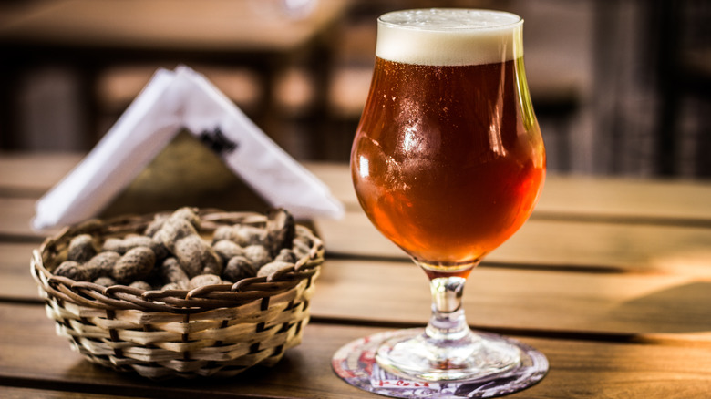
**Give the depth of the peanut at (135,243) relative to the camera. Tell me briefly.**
The distance between the lens and the peanut at (135,243) is 640 millimetres.

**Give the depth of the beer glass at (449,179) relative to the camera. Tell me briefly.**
The distance between the lens and the beer glass at (449,179) is 597 millimetres.

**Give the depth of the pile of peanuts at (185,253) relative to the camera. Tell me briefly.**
The distance between the lens and the pile of peanuts at (185,253) is 625 millimetres.

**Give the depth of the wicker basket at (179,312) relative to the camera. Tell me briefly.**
The distance between the lens and the wicker basket at (179,312) is 580 millimetres.

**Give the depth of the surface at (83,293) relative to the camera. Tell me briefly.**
The distance between the lens and the surface at (83,293) is 592 millimetres.

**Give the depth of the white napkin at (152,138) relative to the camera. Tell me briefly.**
The distance between the lens and the white napkin at (152,138) is 773 millimetres.

